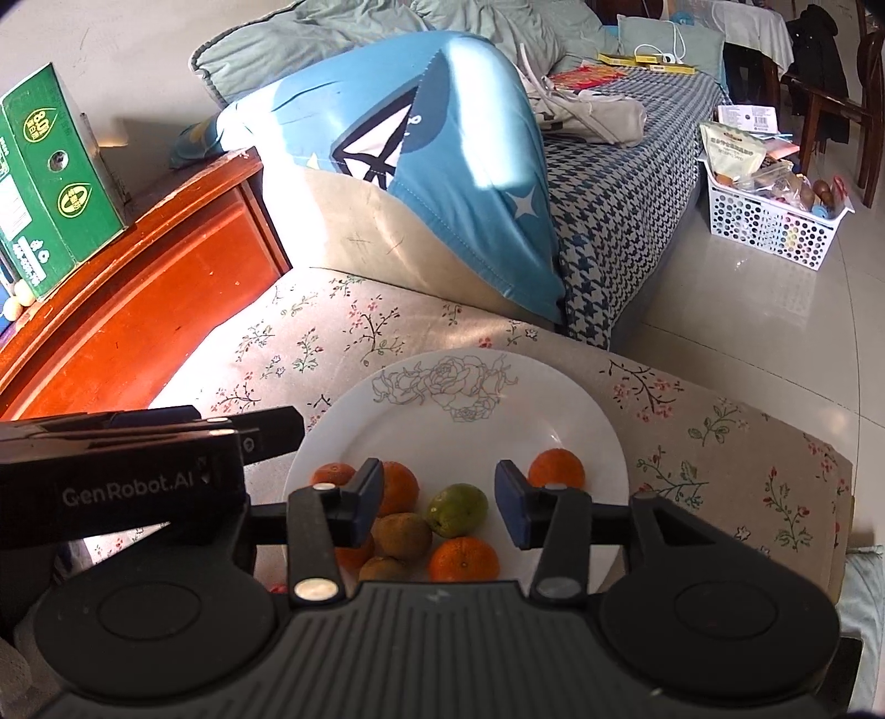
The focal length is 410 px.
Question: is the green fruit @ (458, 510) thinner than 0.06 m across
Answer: yes

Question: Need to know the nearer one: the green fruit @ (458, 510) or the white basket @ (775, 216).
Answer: the green fruit

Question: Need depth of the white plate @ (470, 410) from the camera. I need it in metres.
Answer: 0.265 m

